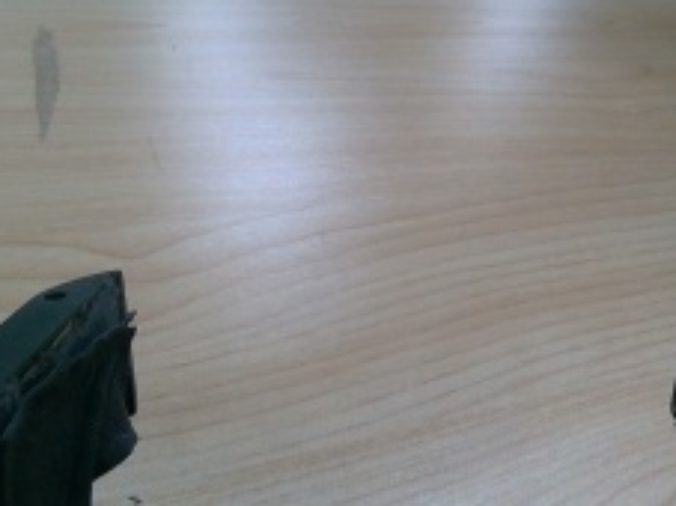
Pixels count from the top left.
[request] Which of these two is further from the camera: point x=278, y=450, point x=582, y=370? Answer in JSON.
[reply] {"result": "point x=582, y=370"}
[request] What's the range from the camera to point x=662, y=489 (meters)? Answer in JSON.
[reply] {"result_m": 0.148}
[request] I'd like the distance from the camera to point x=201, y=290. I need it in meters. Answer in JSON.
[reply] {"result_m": 0.178}
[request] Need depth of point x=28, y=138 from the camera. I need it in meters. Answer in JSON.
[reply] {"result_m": 0.222}
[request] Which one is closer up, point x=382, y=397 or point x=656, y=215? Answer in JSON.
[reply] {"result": "point x=382, y=397"}
